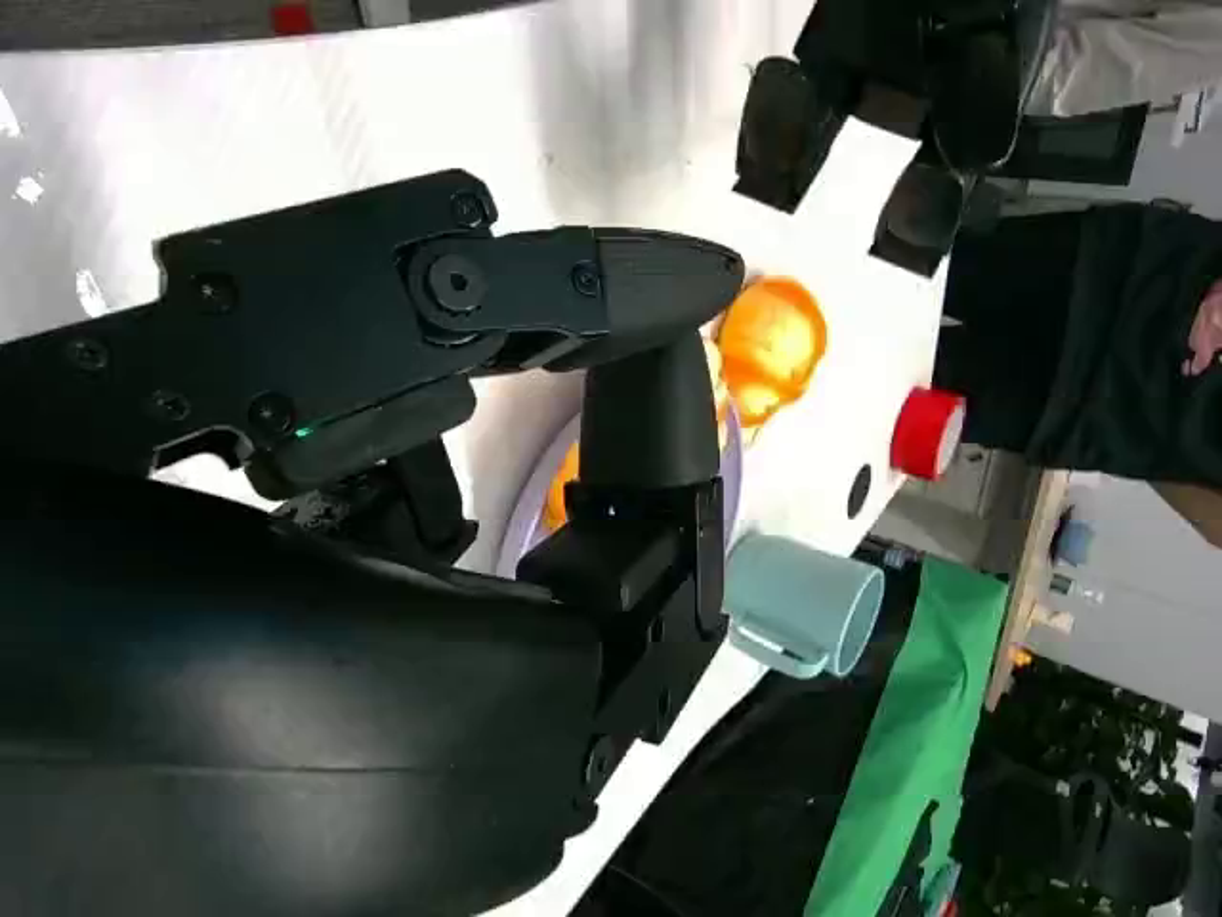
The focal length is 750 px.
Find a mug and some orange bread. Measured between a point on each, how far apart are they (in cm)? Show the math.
Mug: at (802, 608), depth ~ 50.1 cm
Orange bread: at (764, 342), depth ~ 42.9 cm
Gap in the image plane ~ 17.1 cm
Depth gap = 50.1 - 42.9 = 7.2 cm
Total distance = sqrt(gap in the image plane**2 + depth gap**2) = sqrt(17.1**2 + 7.2**2) = 18.6 cm
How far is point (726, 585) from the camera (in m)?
0.535
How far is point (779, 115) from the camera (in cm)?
24.1
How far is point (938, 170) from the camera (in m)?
0.236
